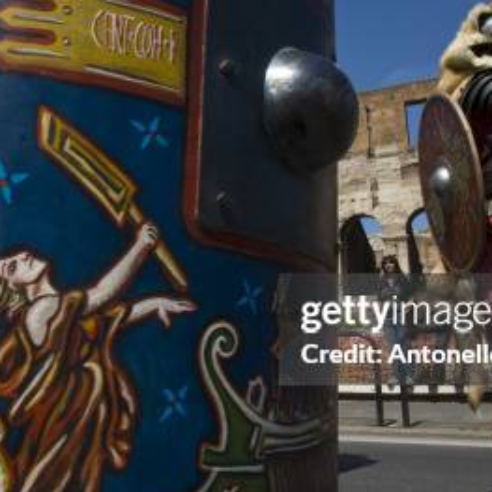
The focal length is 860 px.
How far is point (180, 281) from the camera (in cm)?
159.6
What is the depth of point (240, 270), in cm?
167.4
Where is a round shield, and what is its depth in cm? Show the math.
Position in the image: (451, 184)
Endpoints: (438, 94), (464, 270)
Apparent size = √((464 - 438)² + (270 - 94)²) = 178 px
Actual size ≈ 62.9 cm
Distance from the camera = focal length × actual size / apparent size = 860 × 62.9 / 178 = 303.9 cm
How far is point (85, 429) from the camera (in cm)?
149.6
